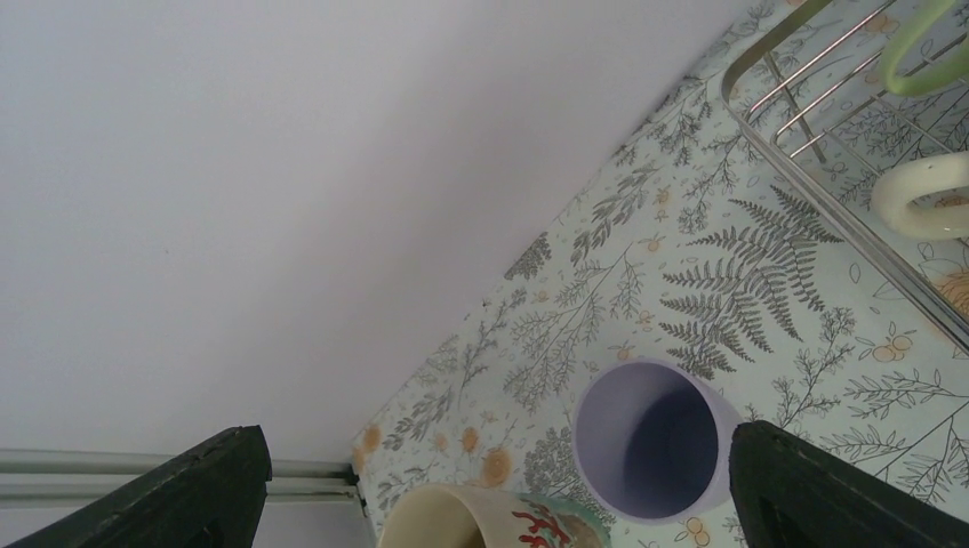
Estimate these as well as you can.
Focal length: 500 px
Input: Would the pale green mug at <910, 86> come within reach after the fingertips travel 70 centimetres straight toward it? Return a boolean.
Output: true
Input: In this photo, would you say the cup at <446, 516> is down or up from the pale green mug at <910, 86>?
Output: down
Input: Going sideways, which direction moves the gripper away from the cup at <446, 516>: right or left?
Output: right
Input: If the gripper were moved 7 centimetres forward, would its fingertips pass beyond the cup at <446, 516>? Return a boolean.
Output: false
